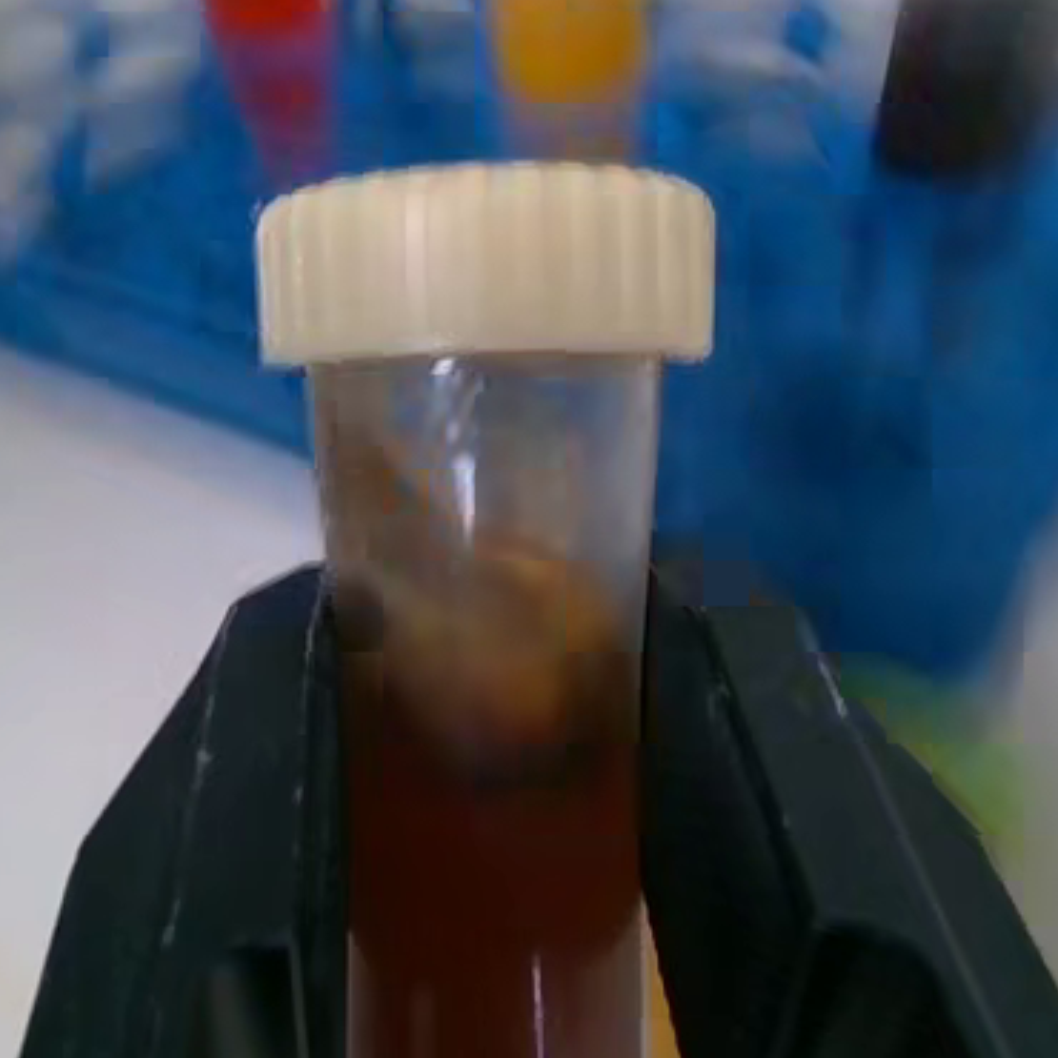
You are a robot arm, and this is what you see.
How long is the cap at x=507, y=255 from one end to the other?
I'd say 3.2 centimeters.
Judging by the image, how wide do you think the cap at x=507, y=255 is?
That'd be about 1.2 centimeters.
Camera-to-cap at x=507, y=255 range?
Maybe 7.2 centimeters.
